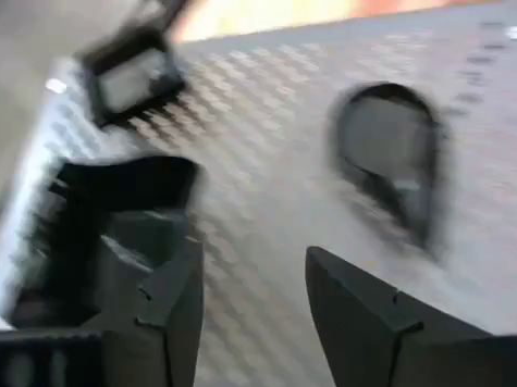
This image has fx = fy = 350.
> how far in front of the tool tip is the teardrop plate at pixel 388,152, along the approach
About 6.8 cm.
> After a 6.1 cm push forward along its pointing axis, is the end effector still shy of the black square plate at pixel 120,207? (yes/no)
yes
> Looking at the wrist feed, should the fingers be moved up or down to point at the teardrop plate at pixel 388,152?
Up in the wrist-cam view.
